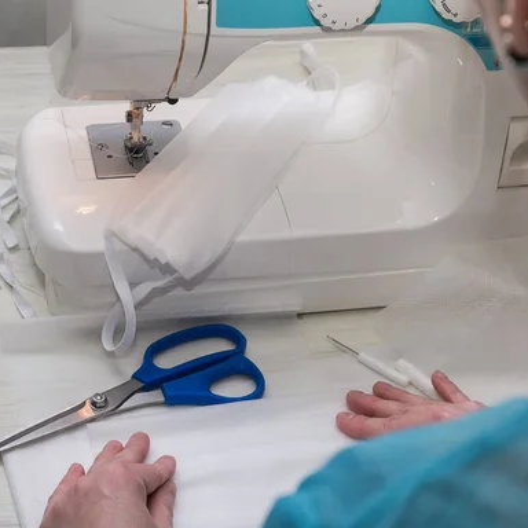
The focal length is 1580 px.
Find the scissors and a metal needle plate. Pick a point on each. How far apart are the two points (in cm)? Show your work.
Scissors: at (153, 380), depth ≈ 106.1 cm
Metal needle plate: at (117, 151), depth ≈ 115.3 cm
Offset across the image ≈ 16.3 cm
Depth offset = 115.3 - 106.1 = 9.2 cm
Straight-line distance = sqrt(offset across the image^2 + depth offset^2) = sqrt(16.3^2 + 9.2^2) = 18.7 cm
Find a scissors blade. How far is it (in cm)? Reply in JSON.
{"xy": [66, 418], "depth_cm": 103.4}
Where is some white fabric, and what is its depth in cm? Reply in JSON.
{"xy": [209, 187], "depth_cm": 111.6}
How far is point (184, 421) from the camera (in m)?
1.044
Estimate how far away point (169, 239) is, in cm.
109.1
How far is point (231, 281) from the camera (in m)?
1.122
